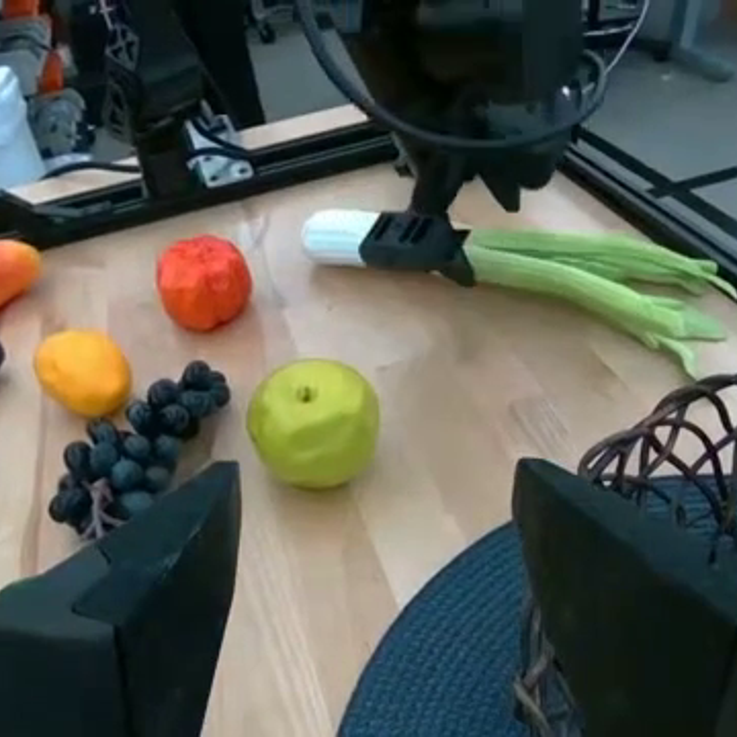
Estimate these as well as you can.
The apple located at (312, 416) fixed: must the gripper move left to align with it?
Yes

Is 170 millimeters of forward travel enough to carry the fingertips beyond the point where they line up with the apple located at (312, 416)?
No

